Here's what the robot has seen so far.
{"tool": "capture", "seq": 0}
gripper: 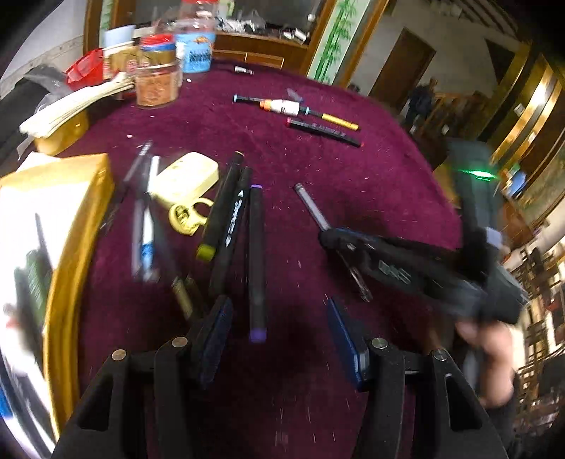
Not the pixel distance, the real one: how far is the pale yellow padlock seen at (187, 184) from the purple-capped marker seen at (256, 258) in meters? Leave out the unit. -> 0.094
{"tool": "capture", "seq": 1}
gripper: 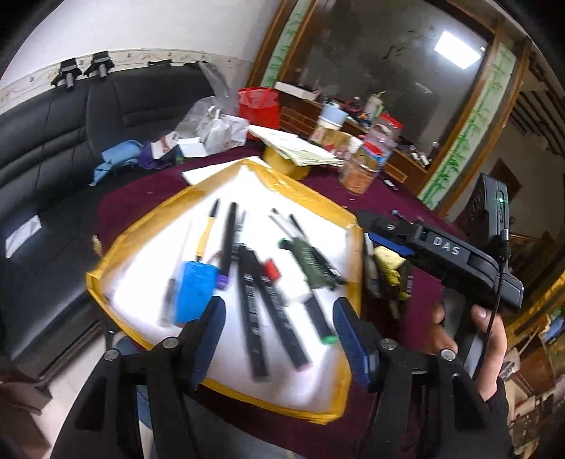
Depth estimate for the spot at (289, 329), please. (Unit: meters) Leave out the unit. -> 0.193
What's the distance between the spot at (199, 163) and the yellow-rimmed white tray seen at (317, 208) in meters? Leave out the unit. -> 0.233
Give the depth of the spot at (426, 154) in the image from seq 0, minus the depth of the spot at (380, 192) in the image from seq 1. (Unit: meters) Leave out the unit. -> 1.569
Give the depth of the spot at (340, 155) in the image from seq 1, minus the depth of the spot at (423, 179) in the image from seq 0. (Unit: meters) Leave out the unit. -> 0.149
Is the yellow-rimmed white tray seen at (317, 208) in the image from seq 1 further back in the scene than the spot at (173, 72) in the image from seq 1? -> no
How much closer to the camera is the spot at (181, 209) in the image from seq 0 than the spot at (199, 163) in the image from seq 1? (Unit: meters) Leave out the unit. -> 0.195
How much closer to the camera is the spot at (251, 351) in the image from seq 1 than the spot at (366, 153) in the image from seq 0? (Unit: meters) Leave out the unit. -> 0.190
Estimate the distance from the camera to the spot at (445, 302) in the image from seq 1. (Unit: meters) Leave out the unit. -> 0.144
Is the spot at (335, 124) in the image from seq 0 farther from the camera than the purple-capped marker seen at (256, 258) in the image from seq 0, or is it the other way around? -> spot at (335, 124) in the image from seq 0
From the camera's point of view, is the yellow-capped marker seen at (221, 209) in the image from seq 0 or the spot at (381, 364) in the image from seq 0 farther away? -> yellow-capped marker seen at (221, 209) in the image from seq 0
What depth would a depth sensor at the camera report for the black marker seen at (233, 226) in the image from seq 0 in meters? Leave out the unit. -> 0.179
